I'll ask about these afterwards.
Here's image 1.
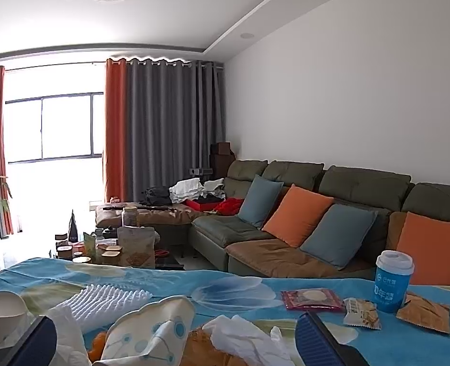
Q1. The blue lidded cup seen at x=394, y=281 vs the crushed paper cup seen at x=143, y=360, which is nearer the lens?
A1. the crushed paper cup

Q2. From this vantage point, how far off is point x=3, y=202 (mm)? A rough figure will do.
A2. 2798 mm

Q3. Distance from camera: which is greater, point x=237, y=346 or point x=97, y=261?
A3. point x=97, y=261

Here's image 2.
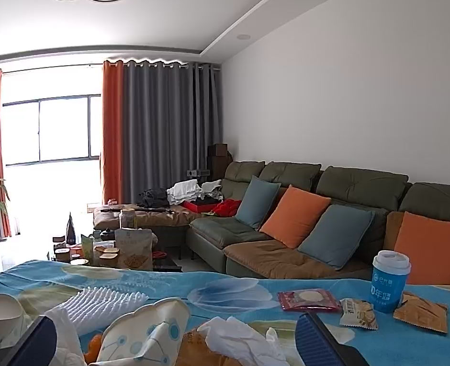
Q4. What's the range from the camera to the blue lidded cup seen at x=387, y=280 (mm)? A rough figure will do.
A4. 340 mm

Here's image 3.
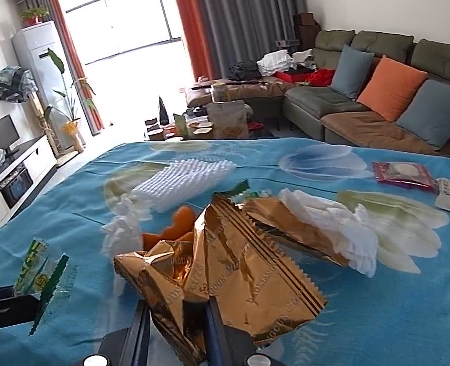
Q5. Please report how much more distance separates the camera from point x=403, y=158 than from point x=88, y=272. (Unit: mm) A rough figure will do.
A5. 125 mm

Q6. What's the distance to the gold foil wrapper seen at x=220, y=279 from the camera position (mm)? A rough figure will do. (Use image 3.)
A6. 127 mm

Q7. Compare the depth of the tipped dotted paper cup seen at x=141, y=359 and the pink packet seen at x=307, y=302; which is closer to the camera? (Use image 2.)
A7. the tipped dotted paper cup

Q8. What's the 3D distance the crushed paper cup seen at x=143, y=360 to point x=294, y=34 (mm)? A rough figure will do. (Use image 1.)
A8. 2935 mm

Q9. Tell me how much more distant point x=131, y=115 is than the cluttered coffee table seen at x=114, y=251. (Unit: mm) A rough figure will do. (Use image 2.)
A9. 2474 mm

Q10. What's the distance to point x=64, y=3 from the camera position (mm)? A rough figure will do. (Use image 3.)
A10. 3034 mm

